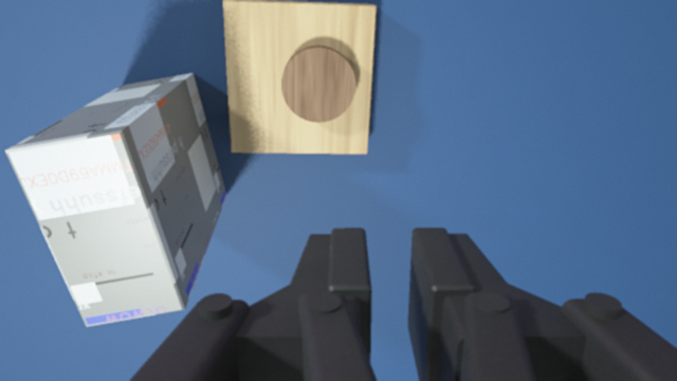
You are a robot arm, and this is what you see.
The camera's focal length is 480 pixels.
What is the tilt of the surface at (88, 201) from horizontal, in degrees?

0°

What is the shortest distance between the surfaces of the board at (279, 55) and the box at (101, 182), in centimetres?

1.3 centimetres

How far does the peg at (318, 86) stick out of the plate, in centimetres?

1.0 centimetres

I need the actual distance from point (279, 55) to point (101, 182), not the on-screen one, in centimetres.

11.0 centimetres

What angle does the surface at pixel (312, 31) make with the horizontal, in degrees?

0°

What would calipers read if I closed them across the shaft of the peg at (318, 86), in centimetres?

3.6 centimetres

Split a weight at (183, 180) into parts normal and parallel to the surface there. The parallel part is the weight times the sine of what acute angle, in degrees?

90°

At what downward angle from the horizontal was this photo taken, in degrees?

67°

